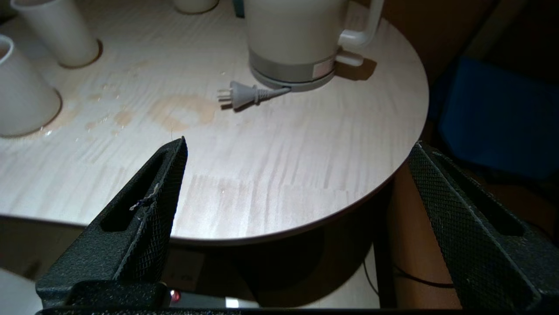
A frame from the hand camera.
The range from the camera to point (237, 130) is 37.9 cm.
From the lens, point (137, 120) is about 39.8 cm away.
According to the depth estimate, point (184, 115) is 39.9 cm from the camera.
